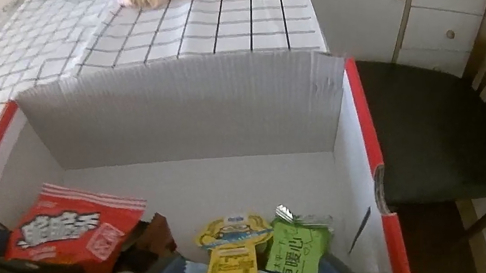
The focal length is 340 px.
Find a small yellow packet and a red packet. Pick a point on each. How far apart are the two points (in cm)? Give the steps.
Small yellow packet: at (232, 264), depth ~ 17.6 cm
Red packet: at (70, 226), depth ~ 19.0 cm
Difference across the image ~ 10.6 cm
Depth difference = 19.0 - 17.6 = 1.4 cm
Total distance = sqrt(difference across the image**2 + depth difference**2) = sqrt(10.6**2 + 1.4**2) = 10.7 cm
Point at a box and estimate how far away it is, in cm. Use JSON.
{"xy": [209, 137], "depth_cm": 27.9}
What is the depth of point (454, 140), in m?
0.684
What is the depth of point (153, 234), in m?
0.214
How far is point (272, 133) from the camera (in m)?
0.276
